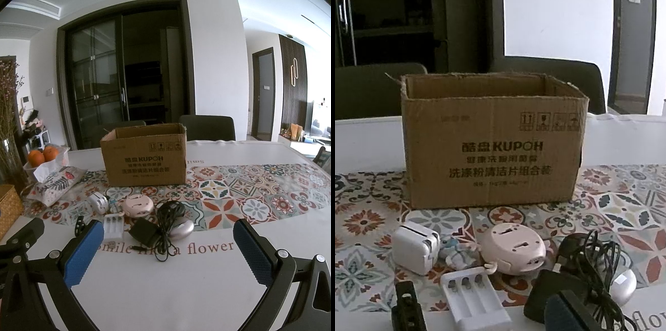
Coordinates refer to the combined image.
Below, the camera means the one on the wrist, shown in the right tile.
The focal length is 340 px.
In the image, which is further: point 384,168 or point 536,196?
point 384,168

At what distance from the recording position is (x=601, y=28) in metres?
1.645

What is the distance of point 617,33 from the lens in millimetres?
3717

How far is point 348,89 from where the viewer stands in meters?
0.807

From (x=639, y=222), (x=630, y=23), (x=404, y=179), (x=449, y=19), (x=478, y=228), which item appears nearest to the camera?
(x=478, y=228)

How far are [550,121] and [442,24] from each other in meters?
1.479

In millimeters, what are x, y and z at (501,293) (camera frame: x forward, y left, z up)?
(324, -5, -125)

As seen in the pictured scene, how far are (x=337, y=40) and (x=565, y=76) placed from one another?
3.709 ft

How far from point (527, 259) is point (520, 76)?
30.2cm

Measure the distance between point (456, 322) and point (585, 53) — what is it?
165.3 cm

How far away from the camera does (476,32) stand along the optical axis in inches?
67.98

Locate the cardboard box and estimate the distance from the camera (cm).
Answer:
(491,139), 40.6 cm

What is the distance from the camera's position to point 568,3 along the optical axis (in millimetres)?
1555

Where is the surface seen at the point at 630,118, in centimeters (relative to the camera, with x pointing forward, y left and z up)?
(89.8, -36.4, 13.1)

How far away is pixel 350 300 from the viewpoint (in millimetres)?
290

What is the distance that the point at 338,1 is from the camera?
1.387 m

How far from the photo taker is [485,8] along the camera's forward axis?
1.583 metres

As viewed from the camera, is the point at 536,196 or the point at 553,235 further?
the point at 536,196
